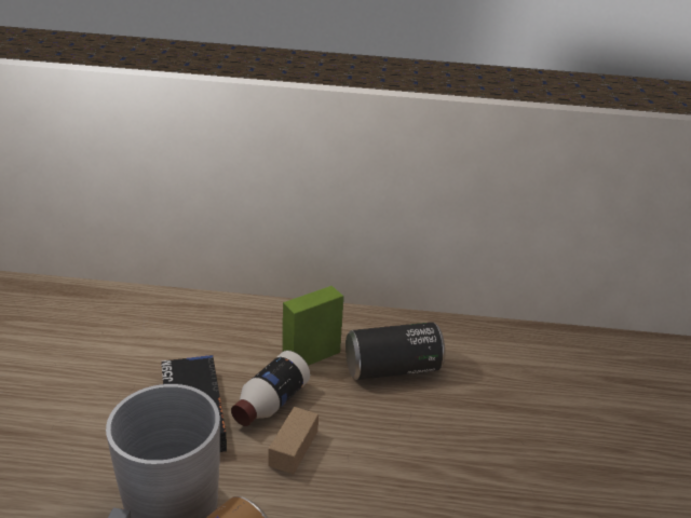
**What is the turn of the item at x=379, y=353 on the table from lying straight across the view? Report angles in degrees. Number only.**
13

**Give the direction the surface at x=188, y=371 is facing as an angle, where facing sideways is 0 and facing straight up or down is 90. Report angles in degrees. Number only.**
90

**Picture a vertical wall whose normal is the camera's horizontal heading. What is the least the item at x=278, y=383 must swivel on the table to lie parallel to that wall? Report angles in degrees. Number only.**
57

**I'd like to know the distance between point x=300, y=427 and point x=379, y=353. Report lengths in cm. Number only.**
15

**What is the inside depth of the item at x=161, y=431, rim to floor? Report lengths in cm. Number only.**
12

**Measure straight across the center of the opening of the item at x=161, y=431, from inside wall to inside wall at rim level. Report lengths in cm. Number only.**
10

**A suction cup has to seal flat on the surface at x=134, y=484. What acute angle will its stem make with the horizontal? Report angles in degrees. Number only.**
3

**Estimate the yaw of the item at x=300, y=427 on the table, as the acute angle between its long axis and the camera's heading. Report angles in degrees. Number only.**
18

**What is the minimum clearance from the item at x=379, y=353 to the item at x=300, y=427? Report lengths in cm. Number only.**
9

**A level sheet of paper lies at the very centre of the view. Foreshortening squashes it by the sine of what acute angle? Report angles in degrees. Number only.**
32

